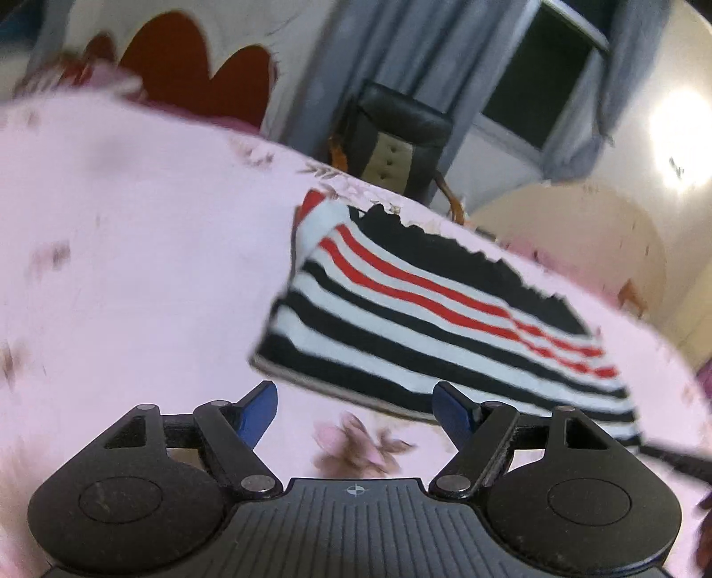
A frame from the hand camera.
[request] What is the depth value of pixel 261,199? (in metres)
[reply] Roughly 0.345 metres.
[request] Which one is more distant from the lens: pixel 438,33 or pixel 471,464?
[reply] It's pixel 438,33.
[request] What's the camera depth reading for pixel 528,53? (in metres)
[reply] It's about 1.197 metres away.
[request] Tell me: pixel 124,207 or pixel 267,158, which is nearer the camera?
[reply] The closer one is pixel 124,207.
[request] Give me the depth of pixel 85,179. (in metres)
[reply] Maybe 0.241 metres.
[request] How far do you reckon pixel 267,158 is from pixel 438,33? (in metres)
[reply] Looks like 1.361 metres.
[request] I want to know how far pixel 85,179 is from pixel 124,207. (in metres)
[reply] The distance is about 0.082 metres.
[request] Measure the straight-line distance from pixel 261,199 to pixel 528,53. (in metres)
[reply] Around 1.829 metres, point to point.
